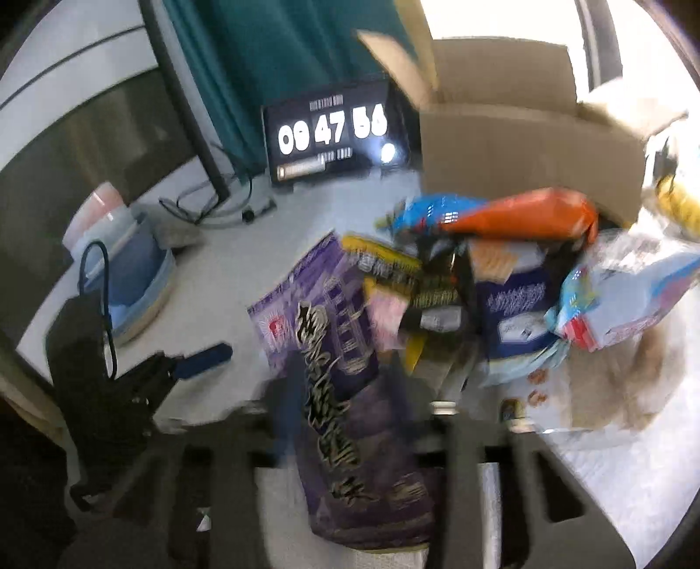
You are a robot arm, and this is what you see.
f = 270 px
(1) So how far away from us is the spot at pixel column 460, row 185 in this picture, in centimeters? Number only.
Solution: 23.4
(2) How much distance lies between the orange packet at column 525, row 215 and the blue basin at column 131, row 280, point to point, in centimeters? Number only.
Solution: 43.7
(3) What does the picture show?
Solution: A light-coloured table holds colourful packets, an open cardboard box, a digital clock display and some stacked bowls or basins, with dark gripper jaws in front.
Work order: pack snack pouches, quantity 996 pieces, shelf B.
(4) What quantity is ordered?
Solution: 996 pieces
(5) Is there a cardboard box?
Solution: Yes, there is one.
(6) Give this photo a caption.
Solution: A gripper reaches toward a purple packet beside a pile of snack packets and an open cardboard box.
